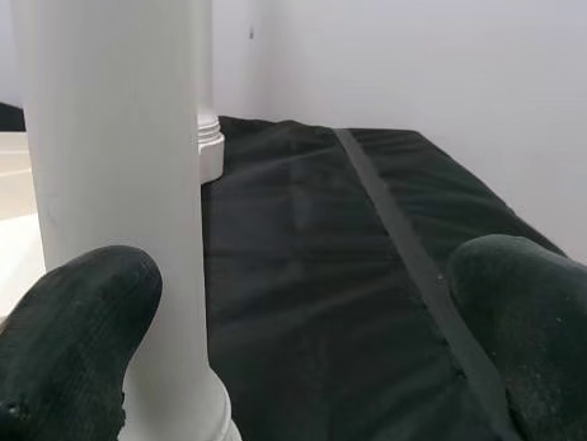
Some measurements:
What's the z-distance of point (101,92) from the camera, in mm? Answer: Point (101,92) sits about 92 millimeters away.
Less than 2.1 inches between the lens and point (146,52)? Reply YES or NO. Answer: NO.
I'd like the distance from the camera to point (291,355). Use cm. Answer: It's 23 centimeters away.
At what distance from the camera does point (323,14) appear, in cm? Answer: The camera is 54 centimeters from point (323,14).
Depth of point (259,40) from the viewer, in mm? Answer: Depth: 559 millimeters.
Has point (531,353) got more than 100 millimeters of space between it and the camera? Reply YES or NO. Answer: NO.
